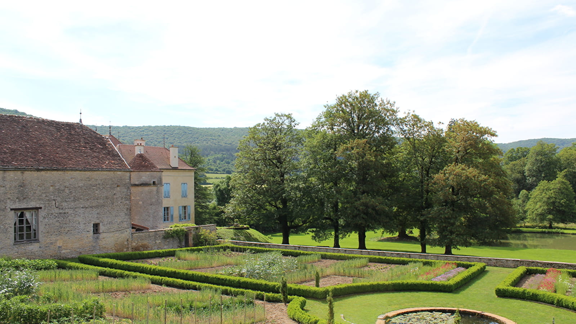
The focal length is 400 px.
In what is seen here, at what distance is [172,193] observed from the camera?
39438 millimetres

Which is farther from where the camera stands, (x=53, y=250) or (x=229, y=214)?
(x=229, y=214)

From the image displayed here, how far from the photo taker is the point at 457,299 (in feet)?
48.9

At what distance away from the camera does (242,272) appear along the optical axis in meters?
17.5

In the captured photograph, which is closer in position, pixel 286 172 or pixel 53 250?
pixel 53 250

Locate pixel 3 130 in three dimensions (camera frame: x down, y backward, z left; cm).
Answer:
(-171, -2181, 1563)

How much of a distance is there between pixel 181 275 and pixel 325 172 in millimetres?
16441

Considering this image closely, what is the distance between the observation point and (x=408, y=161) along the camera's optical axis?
31.1 m

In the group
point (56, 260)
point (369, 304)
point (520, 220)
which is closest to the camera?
point (369, 304)

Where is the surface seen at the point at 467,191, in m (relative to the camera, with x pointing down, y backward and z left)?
(2.08, -27.77, -12.53)

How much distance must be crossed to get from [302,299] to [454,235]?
1743 cm

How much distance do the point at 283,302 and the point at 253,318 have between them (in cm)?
265

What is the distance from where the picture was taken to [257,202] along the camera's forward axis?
35.2 metres

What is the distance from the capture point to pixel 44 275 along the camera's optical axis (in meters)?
16.9

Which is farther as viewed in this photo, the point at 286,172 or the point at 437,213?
the point at 286,172

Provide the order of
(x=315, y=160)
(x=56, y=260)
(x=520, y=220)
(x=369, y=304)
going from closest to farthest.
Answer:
(x=369, y=304) → (x=56, y=260) → (x=315, y=160) → (x=520, y=220)

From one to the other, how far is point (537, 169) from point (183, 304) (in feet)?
234

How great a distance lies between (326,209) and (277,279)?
15.7 meters

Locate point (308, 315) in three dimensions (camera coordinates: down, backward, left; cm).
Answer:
(448, -1157, -59)

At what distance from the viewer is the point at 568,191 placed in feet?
179

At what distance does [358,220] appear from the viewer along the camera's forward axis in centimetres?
2919

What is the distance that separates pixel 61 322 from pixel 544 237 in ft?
178

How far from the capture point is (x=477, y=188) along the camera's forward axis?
27.1 meters
